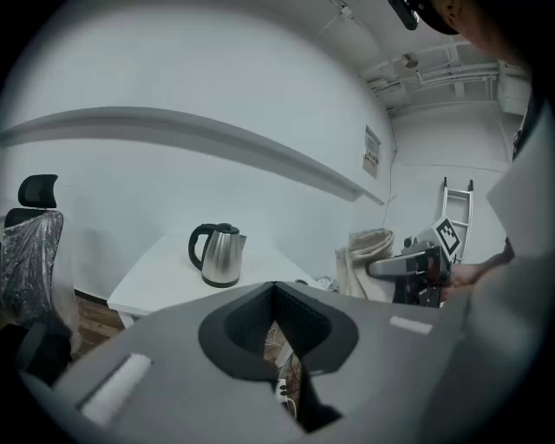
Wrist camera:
Q1. Order pixel (291,159) and the kettle at (216,255) by distance to the camera: which is closest? Reply in plain English.
A1. Closer: the kettle at (216,255)

Q2. farther from camera: pixel (265,125) or pixel (294,257)? Reply in plain English.
A2. Pixel (294,257).

Q3. Quick one: pixel (218,107) or pixel (303,240), which is farther out from the camera? Reply in plain English.
A3. Pixel (303,240), I'd say.

Q4. how far away is pixel (337,116) from the camera in this shot
Reply in plain English.
A4. It's 34.1 in away.

